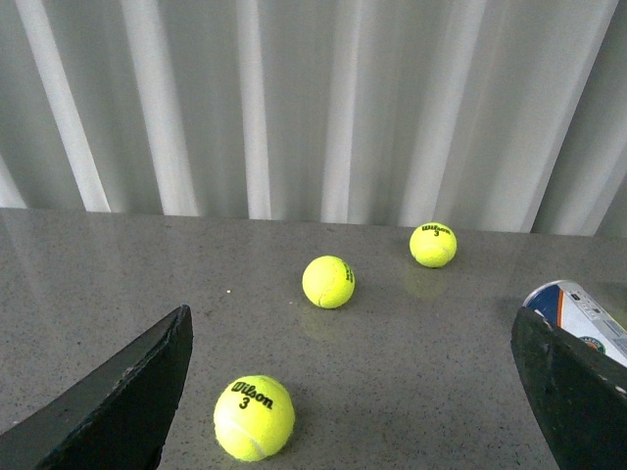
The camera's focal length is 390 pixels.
Input: Measure the sideways offset of the yellow ball at pixel (253, 415) from the jaws.
Output: 5.6 cm to the left, approximately.
Input: How far is the can in front of your fingers, counting only the direction they point?
Output: 24.9 cm in the pointing direction.
Input: Looking at the image, is the can situated on the gripper's left or right?
Output: Right!
Input: Along the direction of approach, how far does the yellow ball at pixel (253, 415) lie ahead of the tips?
Output: Still 12.2 cm.
